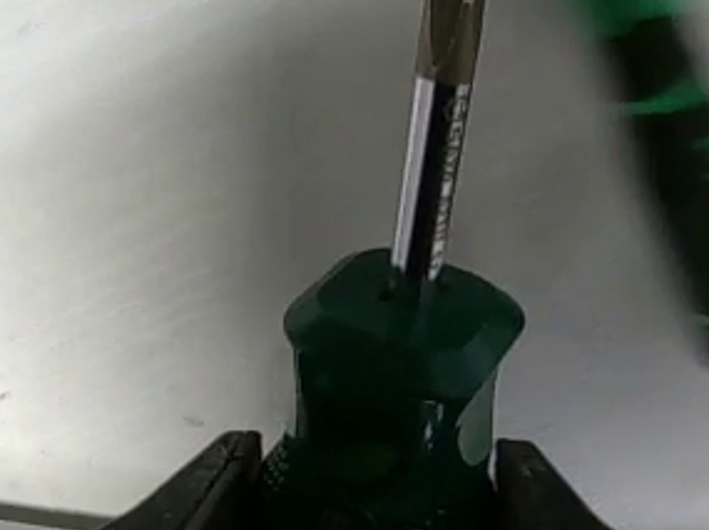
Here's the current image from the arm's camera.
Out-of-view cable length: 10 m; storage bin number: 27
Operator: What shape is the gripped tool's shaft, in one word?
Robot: Cylindrical
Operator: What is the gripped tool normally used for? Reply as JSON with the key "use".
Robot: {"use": "turning screws"}
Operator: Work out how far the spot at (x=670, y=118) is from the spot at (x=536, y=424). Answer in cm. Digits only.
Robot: 7
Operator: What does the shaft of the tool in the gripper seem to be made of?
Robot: It seems to be made of shiny metal.
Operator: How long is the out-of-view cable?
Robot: 10 m
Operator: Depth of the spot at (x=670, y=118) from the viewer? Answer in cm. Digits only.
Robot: 12
